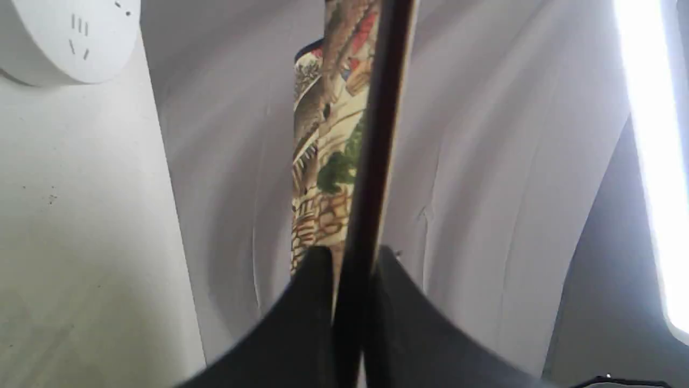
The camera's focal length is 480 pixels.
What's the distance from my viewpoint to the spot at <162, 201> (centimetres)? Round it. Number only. 44
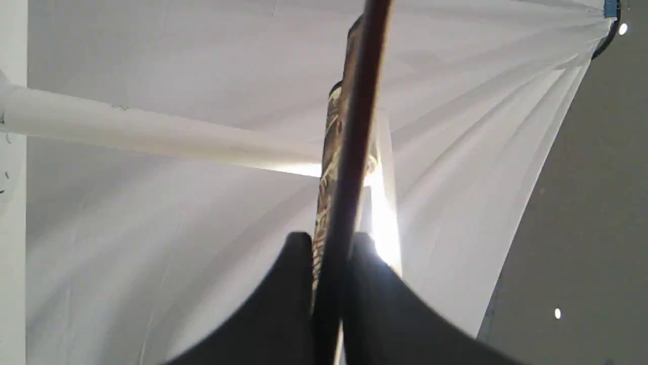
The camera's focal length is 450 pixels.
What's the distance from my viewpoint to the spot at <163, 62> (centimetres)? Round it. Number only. 104
